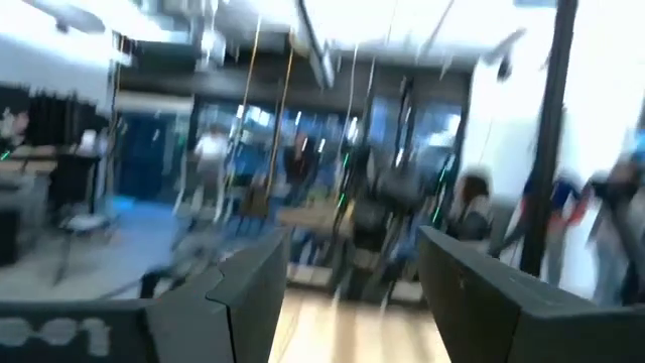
I need to know which is nearer the camera, the spot at pixel (103,283) or the spot at pixel (49,42).
(A) the spot at pixel (103,283)
(B) the spot at pixel (49,42)
(A) the spot at pixel (103,283)
What distance separates the spot at pixel (281,158) from the camera?
(A) 1.93 metres
(B) 3.95 metres
(B) 3.95 metres
What's the depth to the spot at pixel (452,149)?
(A) 0.37 metres
(B) 3.76 metres
(C) 0.80 metres
(D) 1.73 metres
(B) 3.76 metres
The spot at pixel (166,136) is how far from the camera?
(A) 2.15 metres
(B) 7.92 metres
(C) 4.13 metres
(C) 4.13 metres
Q: distance between the spot at pixel (281,158) and the spot at pixel (49,42)?
(A) 1.52 metres
(B) 2.73 metres
(C) 4.88 metres
(D) 0.85 metres
(B) 2.73 metres
Calculate the distance from the spot at pixel (114,165) to the spot at pixel (66,281).
(A) 1.83 metres
(B) 3.33 metres
(A) 1.83 metres
